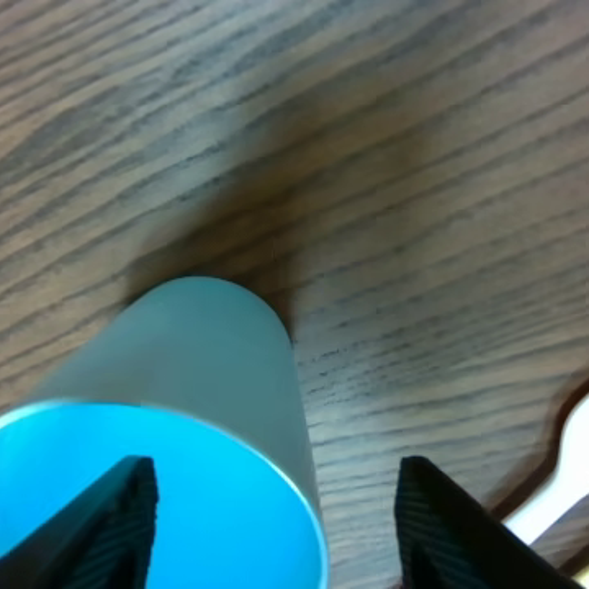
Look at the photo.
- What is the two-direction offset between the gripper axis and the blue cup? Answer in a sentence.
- You point straight at the blue cup after moving 1.6 cm left and 1.5 cm up.
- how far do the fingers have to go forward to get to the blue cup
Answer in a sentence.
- Along the tool axis, the blue cup sits beyond the tool tip by 0.8 cm.
